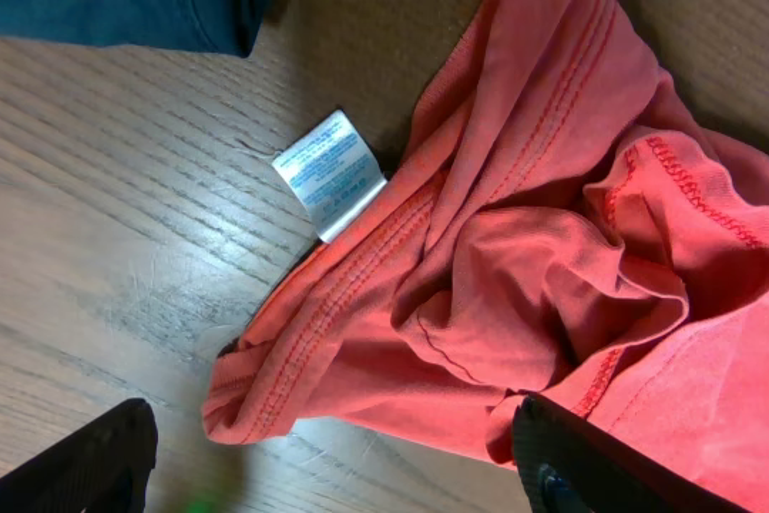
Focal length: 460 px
Test item: indicate whether the dark blue garment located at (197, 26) is located left or right of the gripper. Answer in a sentence.
=> With respect to the fingers, the dark blue garment is located on the left.
Is moving up or moving down in the wrist cam view what aims the gripper at the pale garment label? Answer in a sentence.
=> Aiming the end effector at the pale garment label requires, in the camera image, a move up.
With 40mm more along my pointing direction, would I still be short of the pale garment label? Return a boolean.
=> True
Up or down in the image to point at the dark blue garment? Answer in a sentence.
=> To face the dark blue garment head-on, the arm should shift in its camera frame up.
if the hand moves 30mm straight ahead, does it still fall short of the dark blue garment
Return a boolean.
=> True
